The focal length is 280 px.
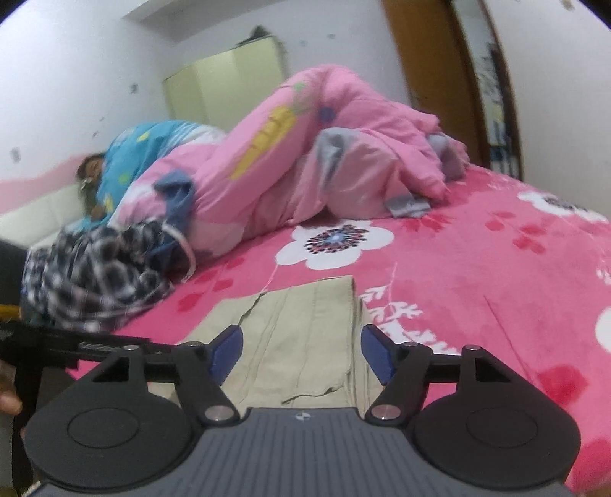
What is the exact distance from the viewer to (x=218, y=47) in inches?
84.75

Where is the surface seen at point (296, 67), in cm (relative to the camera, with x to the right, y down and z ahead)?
(-6.1, -182.3, 223.4)

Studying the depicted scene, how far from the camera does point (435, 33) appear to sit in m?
1.736

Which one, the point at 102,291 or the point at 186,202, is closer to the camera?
the point at 102,291

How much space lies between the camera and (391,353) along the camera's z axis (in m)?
0.097

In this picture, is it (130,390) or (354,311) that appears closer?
(130,390)

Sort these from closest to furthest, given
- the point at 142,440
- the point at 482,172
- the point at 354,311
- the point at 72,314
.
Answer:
the point at 142,440
the point at 354,311
the point at 72,314
the point at 482,172

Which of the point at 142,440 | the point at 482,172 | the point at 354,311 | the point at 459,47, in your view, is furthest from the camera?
the point at 459,47

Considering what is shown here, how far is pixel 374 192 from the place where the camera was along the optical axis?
617mm

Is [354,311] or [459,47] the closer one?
[354,311]

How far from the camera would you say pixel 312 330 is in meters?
0.267

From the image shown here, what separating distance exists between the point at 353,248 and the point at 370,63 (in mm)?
2466

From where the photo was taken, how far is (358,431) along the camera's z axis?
4.8 cm

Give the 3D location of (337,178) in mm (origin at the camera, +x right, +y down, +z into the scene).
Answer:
(77, -188, 622)

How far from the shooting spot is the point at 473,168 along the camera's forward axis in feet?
3.055

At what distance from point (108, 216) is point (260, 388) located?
99.9 cm

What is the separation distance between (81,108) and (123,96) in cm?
46.2

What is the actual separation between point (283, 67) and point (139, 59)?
1.297m

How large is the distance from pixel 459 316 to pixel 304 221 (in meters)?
0.514

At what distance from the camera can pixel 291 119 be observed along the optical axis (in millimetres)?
659

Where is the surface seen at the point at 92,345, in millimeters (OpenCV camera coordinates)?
(-137, 54, 142)

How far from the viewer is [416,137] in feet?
2.300

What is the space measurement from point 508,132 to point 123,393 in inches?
142.34
